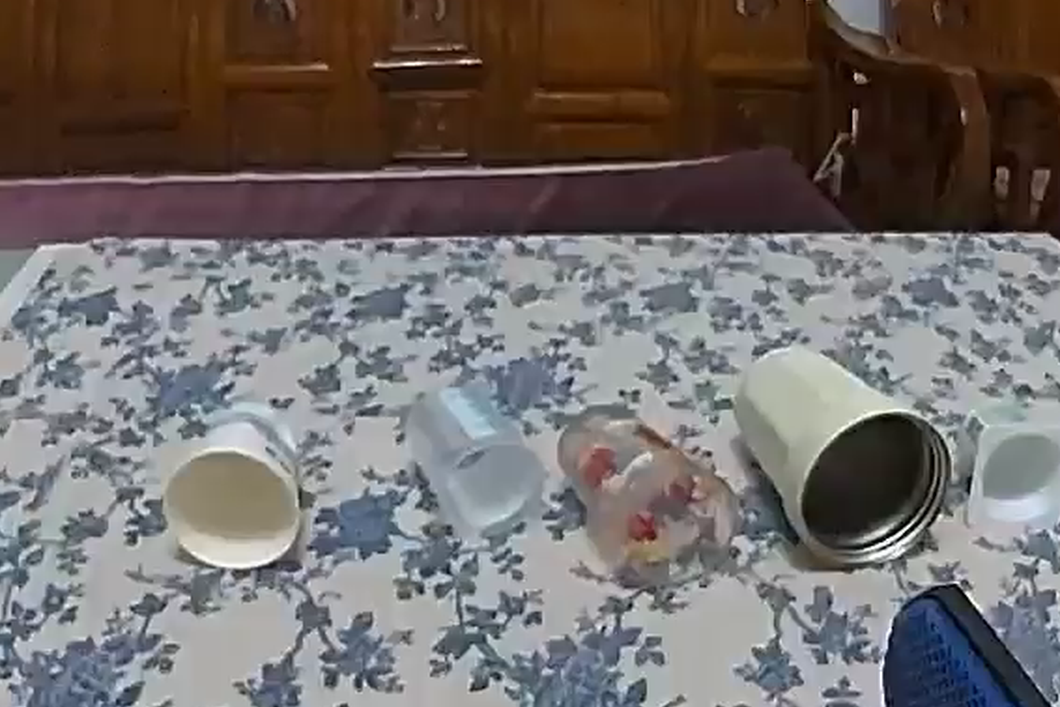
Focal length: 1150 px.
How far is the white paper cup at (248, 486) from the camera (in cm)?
60.5
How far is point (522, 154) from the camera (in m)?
1.679
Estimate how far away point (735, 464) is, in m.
0.679
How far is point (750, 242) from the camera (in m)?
1.035
